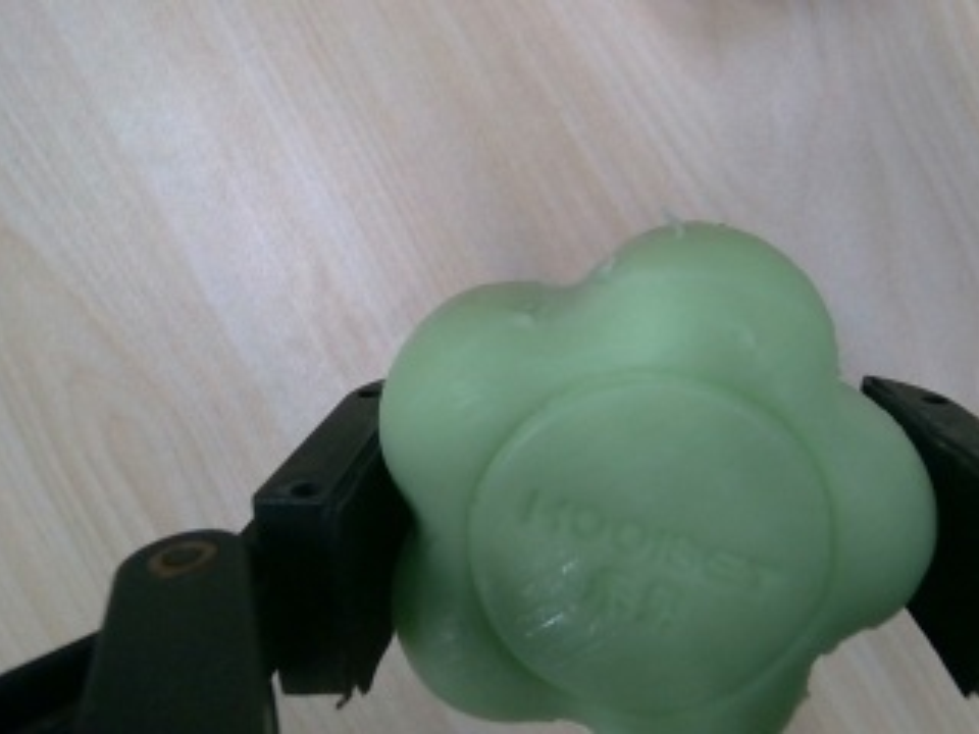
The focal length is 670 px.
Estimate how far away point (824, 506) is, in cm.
6.5
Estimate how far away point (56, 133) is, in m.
0.151
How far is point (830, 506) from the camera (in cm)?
6.6
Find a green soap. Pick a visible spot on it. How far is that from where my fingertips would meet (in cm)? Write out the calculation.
Where the fingertips would meet: at (626, 405), depth ≈ 11.2 cm
Green soap: at (671, 503), depth ≈ 6.4 cm
Forward = object depth - fingertip depth = 6.4 - 11.2 = -4.8 cm
Right of the fingertips ≈ 0.1 cm
Down from the fingertips ≈ 0.7 cm
Total distance = sqrt(forward^2 + right^2 + down^2) = sqrt((-4.8)^2 + 0.1^2 + 0.7^2) = 4.9 cm
